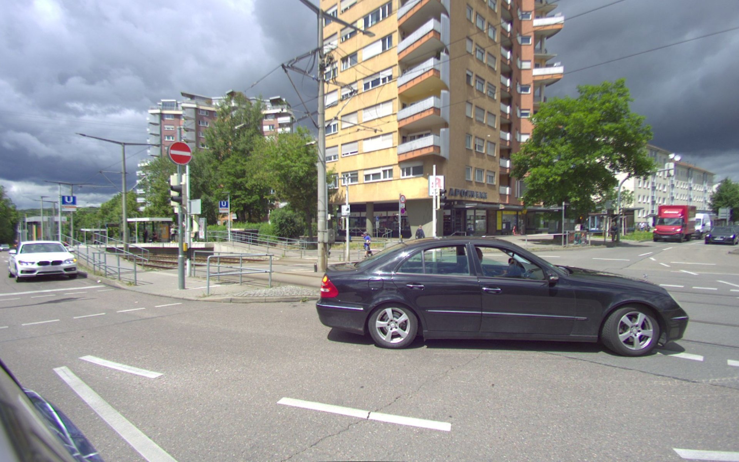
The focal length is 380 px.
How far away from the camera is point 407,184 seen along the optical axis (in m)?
31.9

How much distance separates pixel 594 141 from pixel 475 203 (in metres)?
12.5

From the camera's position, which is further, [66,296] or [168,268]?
[168,268]

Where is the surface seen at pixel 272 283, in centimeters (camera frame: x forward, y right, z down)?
(1151, -274, 157)

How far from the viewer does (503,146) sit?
41.5 metres

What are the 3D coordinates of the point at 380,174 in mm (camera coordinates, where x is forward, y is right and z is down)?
(34366, 1534, -4766)

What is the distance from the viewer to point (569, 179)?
29.0 m

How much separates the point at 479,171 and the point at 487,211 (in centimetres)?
457

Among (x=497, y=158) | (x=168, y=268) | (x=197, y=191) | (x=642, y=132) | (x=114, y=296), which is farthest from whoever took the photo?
(x=197, y=191)

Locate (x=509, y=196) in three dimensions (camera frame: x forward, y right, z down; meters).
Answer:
(41.26, 15.69, -3.48)

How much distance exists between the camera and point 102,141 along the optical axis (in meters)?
32.3

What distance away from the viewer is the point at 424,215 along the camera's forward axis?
32219 millimetres

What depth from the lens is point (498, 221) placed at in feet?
128

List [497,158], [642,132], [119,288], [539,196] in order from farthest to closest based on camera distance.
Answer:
[497,158] > [539,196] > [642,132] > [119,288]

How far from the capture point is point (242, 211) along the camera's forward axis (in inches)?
2644

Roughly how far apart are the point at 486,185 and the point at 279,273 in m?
27.9

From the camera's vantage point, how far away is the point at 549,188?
85.5ft

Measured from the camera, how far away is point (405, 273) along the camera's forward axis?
4881 mm

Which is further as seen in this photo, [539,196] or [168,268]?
[539,196]

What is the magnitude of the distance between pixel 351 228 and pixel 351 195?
20.6 feet

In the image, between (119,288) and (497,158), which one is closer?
(119,288)

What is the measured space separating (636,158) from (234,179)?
5416cm

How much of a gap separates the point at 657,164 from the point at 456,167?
536 inches
